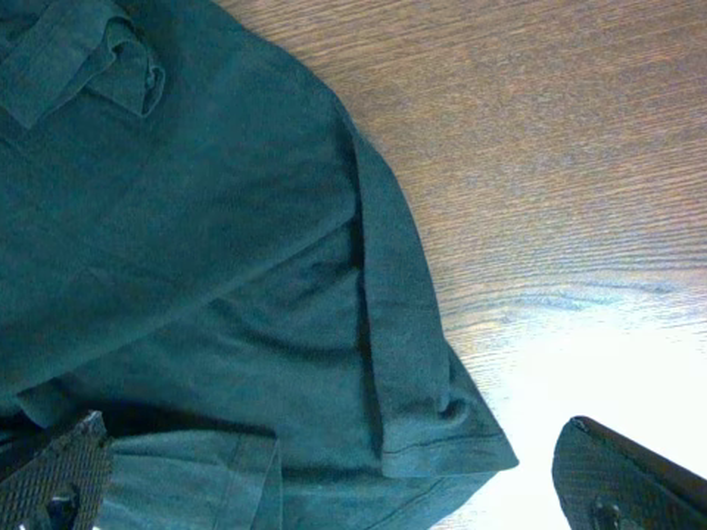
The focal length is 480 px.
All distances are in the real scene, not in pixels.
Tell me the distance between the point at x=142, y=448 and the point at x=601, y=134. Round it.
Approx. 14 in.
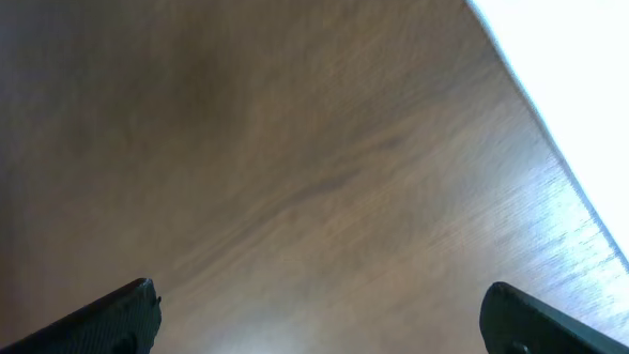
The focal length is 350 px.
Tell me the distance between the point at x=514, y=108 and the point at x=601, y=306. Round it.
Approx. 6 in.
